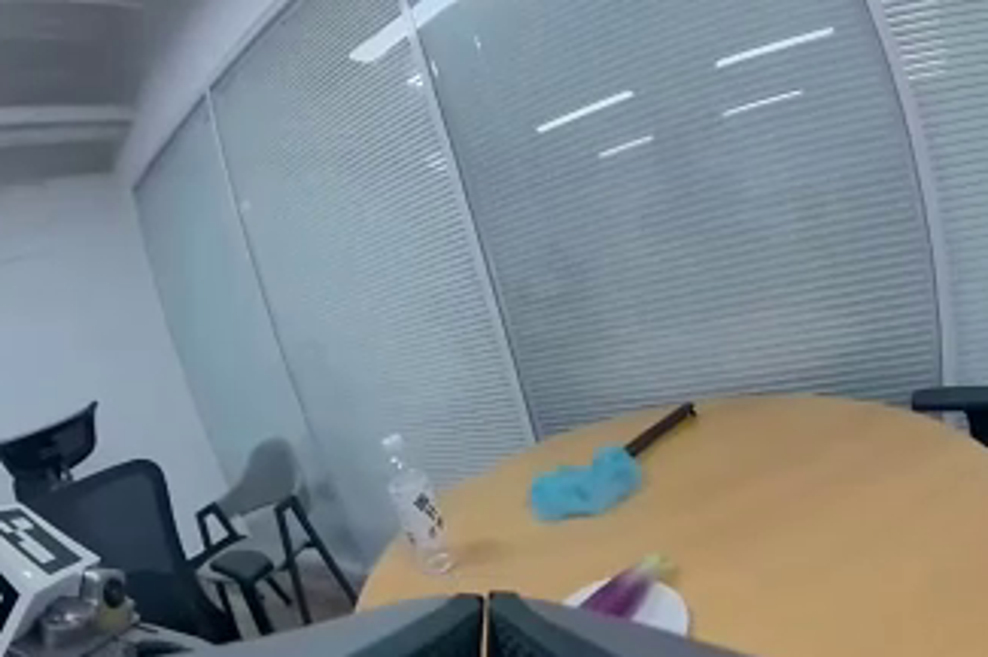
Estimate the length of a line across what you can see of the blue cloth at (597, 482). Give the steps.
Real size ~ 19.8 cm
Opposite edges: (532, 510), (636, 466)
Apparent size = sqrt((636 - 532)**2 + (510 - 466)**2) = 113 px
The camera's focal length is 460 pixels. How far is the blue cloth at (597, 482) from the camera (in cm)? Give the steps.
Depth = focal length * real size / apparent size = 460 * 19.8 / 113 = 80.6 cm
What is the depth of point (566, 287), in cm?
121.9
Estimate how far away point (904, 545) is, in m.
0.41
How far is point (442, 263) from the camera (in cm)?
138.7
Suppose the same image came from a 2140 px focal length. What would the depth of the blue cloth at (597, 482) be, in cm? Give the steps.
Depth = focal length * real size / apparent size = 2140 * 19.8 / 113 = 375.0 cm
